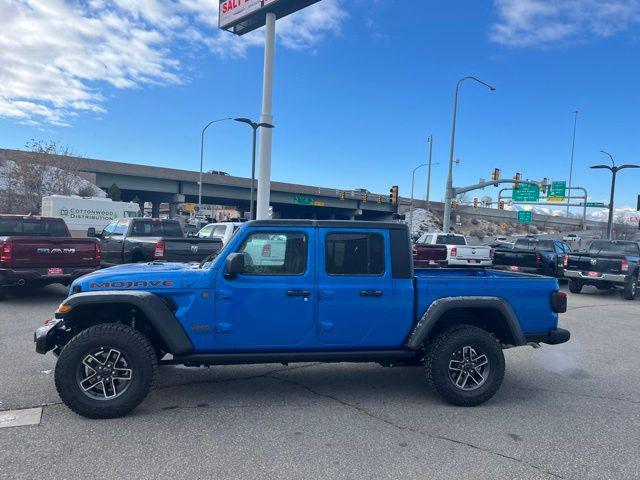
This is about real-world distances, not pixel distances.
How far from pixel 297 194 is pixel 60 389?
200 ft

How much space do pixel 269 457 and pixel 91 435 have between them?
150 cm

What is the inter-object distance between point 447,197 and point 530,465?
96.2ft

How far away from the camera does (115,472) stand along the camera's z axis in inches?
137

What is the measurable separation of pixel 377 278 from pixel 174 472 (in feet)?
8.00

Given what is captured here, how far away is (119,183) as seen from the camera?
51.3 meters

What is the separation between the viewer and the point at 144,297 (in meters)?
4.44

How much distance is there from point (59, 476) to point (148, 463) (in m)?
0.57

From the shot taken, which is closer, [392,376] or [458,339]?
[458,339]

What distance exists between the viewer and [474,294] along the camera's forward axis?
16.4 ft

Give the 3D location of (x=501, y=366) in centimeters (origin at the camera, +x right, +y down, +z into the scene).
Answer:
(178, 124, 495)

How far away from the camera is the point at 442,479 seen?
11.5ft

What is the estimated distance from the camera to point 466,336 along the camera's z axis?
16.2 feet

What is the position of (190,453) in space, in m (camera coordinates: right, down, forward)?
(-0.97, 1.60, 3.78)

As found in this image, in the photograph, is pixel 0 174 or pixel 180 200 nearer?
pixel 0 174

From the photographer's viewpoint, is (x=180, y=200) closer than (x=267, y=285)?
No

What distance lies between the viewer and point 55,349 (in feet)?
15.6

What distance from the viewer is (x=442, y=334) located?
5004 mm

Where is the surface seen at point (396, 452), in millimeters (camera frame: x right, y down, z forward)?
(590, 1638, 3883)

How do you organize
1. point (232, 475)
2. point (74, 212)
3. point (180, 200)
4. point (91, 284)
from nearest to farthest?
point (232, 475) < point (91, 284) < point (74, 212) < point (180, 200)

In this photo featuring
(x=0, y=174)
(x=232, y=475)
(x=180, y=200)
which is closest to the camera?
(x=232, y=475)

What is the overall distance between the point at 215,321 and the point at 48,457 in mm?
1618

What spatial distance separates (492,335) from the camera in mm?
5062
